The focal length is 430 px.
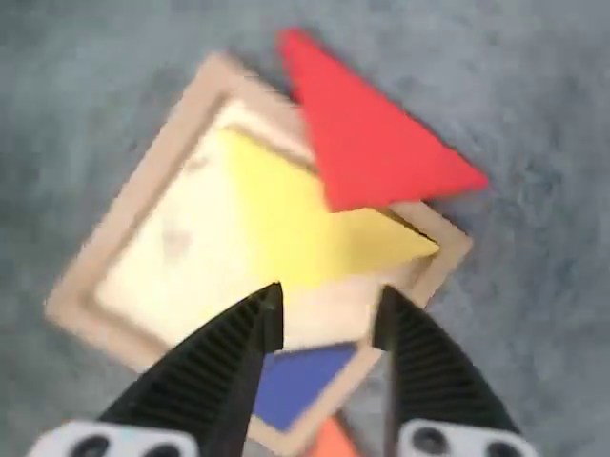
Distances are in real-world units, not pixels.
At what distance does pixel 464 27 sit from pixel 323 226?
0.091m

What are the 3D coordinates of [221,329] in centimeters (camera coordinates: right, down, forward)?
(-2.2, 2.4, 10.4)

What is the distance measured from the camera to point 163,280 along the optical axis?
17.0 centimetres

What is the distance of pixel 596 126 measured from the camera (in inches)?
6.74

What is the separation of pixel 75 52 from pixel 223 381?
0.134 metres

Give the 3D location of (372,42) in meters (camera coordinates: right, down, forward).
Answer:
(0.022, -0.070, 0.161)

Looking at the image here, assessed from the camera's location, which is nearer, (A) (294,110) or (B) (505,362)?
(A) (294,110)

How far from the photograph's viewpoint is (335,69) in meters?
0.153

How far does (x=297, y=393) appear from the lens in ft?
0.595

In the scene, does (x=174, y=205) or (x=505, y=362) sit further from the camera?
(x=505, y=362)

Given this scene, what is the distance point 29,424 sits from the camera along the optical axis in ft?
0.599

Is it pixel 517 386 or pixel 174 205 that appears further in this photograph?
pixel 517 386

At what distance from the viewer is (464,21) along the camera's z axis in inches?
6.33

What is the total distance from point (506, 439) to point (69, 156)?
6.51 inches

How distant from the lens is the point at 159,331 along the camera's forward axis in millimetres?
173

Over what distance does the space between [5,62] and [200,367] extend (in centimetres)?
14.0

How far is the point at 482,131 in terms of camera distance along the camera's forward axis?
170 mm

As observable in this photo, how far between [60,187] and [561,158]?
196 millimetres

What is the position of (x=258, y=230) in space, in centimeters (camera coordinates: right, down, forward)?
(-2.1, 0.1, 16.4)

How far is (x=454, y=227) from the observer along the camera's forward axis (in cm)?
17.0

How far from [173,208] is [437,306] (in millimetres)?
116
